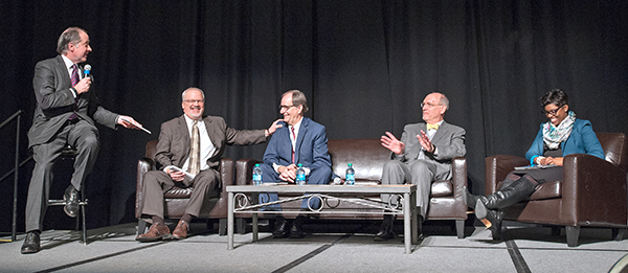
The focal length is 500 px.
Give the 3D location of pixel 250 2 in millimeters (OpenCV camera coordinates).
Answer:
(-620, -1313, 4867)

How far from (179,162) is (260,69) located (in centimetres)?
153

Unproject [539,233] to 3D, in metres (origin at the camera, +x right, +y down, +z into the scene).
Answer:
(1.56, 0.67, 3.44)

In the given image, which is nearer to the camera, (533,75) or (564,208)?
(564,208)

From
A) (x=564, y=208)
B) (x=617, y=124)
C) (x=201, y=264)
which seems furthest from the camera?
(x=617, y=124)

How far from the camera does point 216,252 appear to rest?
2.53 metres

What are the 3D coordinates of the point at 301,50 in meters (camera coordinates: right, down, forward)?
(-0.11, -0.80, 4.64)

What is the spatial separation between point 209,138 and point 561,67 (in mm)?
2868

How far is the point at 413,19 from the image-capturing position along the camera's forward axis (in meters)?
4.36

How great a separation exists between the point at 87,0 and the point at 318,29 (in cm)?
226

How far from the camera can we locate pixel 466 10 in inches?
169

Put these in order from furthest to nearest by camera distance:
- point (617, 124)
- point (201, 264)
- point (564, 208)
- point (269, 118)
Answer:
point (269, 118)
point (617, 124)
point (564, 208)
point (201, 264)

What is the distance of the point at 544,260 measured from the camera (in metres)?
2.18

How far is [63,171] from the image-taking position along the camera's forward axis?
4.40 metres

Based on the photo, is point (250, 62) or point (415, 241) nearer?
point (415, 241)

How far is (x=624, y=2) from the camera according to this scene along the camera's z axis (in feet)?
13.0

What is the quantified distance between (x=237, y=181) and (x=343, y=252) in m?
1.24

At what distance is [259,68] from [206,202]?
178cm

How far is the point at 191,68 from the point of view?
489 centimetres

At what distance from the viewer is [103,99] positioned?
4.66 metres

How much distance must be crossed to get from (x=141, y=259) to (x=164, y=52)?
10.3ft

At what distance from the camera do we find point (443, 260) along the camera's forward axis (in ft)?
7.27

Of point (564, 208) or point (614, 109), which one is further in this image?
point (614, 109)
